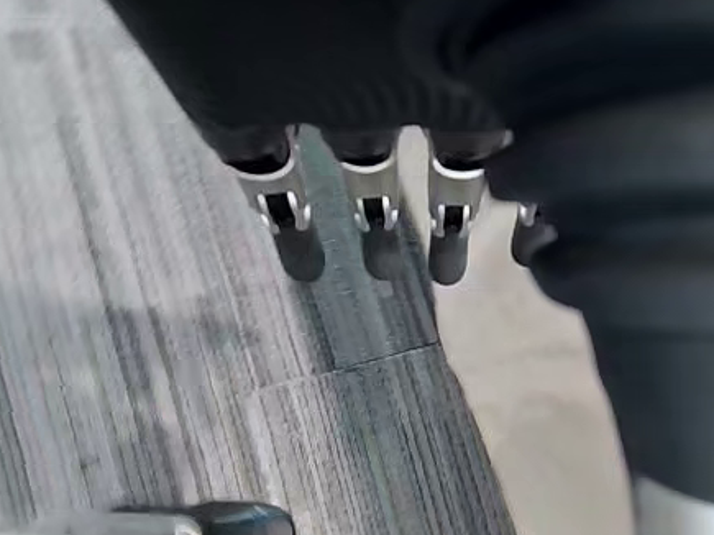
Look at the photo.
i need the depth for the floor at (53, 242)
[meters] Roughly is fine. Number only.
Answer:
0.56
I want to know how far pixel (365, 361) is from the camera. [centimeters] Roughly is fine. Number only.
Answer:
56
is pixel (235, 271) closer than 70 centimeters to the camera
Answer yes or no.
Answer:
Yes
